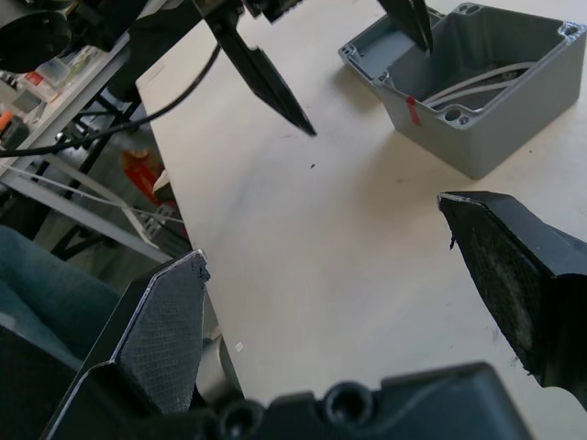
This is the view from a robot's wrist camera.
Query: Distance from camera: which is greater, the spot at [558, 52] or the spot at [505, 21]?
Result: Checking the spot at [558, 52] against the spot at [505, 21], the farther from the camera turns out to be the spot at [505, 21].
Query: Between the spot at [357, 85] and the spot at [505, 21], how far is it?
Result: The vector from the spot at [505, 21] to the spot at [357, 85] has a length of 4.6 inches.
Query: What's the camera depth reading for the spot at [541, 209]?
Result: The camera sees the spot at [541, 209] at a depth of 6.9 inches.
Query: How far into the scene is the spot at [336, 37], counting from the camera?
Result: From the lens, the spot at [336, 37] is about 14.0 inches away.
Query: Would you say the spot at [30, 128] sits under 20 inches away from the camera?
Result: No.
